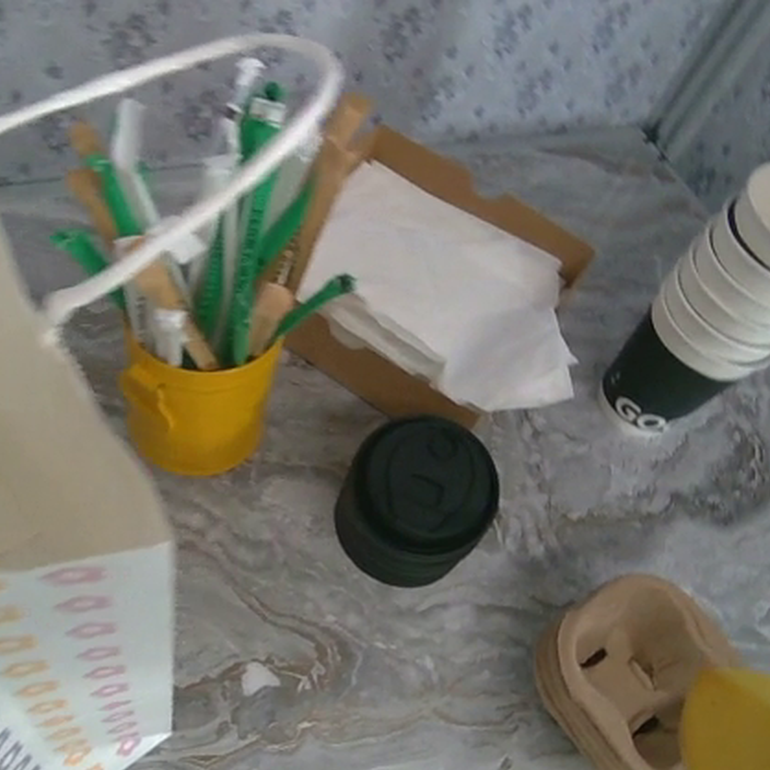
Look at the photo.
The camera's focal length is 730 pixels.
Q: Should a centred tool travel away from or towards the left side of the frame to grab the brown two-cup pulp carrier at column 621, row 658?
A) towards
B) away from
A: B
Q: If the brown two-cup pulp carrier were pushed to the right in the image, would it end up nearer the photo's centre?
A) yes
B) no
A: B
